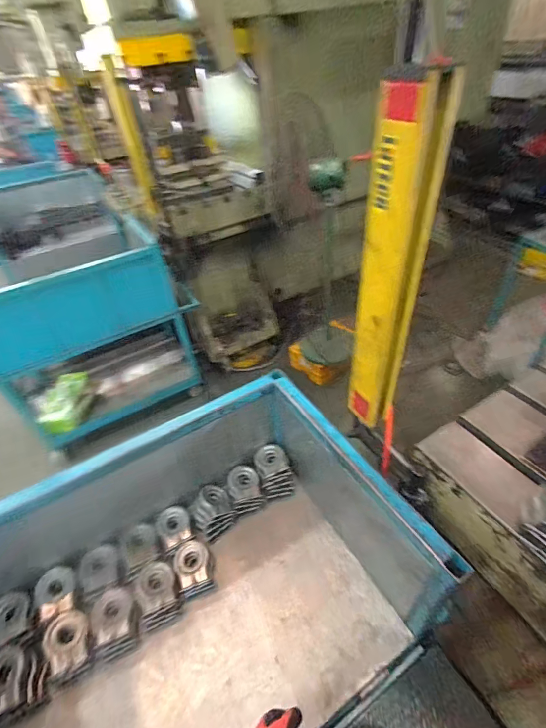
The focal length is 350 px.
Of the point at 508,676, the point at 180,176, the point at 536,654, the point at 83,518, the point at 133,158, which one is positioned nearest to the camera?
the point at 536,654

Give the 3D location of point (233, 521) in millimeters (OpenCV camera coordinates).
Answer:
(-117, 461, 1036)

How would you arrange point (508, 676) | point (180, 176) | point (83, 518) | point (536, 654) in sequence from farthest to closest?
point (180, 176) → point (83, 518) → point (508, 676) → point (536, 654)

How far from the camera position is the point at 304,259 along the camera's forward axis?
2.26 metres

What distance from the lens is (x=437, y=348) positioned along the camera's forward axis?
7.737 ft

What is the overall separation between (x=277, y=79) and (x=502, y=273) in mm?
1683

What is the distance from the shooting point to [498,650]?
80.0cm

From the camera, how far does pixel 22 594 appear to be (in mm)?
893

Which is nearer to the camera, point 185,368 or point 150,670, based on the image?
point 150,670

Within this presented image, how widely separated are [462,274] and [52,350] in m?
2.58

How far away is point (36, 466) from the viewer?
6.979 ft

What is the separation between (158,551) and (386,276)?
0.92 metres

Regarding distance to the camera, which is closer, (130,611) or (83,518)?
(130,611)

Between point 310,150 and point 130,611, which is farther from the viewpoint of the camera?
point 310,150

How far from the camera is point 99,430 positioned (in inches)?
82.56

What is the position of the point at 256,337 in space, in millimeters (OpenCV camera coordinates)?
(-116, -192, 2563)

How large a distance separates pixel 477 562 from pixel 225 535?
62.9 centimetres

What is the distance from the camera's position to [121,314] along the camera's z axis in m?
2.01

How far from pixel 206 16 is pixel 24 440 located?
2282 millimetres

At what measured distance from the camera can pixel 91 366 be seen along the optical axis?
2.28 metres

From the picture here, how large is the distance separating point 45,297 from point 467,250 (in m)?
2.55

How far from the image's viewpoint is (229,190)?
7.026 ft

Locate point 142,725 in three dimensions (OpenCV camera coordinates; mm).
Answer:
(-276, 763, 749)
